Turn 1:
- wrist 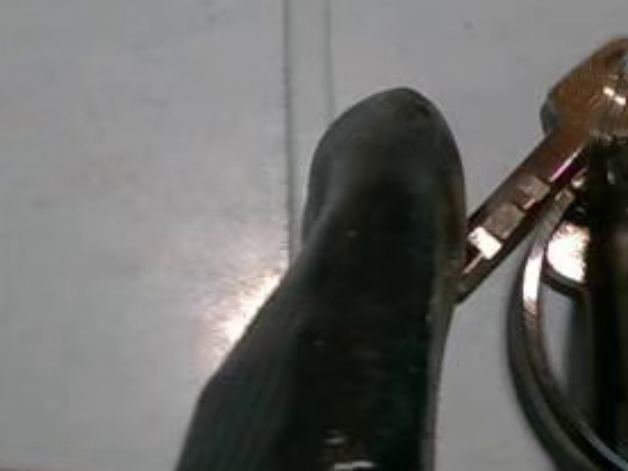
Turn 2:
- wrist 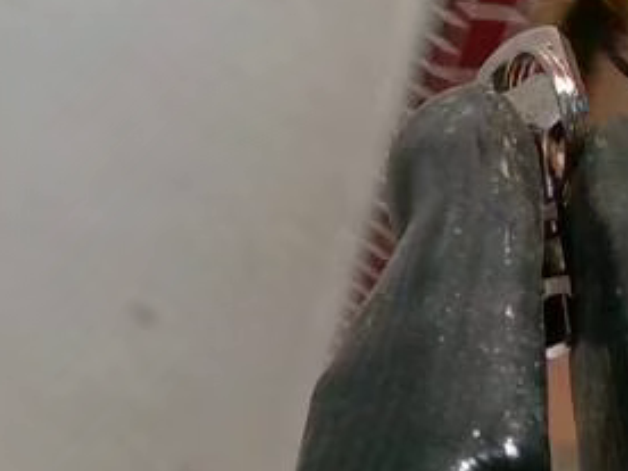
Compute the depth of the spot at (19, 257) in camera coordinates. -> 670 millimeters
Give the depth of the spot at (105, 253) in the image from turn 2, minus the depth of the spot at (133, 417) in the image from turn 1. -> 595 millimeters
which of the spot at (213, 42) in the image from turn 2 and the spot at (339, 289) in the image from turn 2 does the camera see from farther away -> the spot at (339, 289) in the image from turn 2
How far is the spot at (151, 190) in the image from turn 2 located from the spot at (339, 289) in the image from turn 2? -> 187 millimeters
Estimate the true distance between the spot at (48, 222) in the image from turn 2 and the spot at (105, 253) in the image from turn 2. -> 48 millimeters
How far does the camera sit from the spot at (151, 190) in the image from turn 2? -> 670 millimeters
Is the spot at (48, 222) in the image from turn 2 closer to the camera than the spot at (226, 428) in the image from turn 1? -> no
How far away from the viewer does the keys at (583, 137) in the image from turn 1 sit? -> 111 millimeters
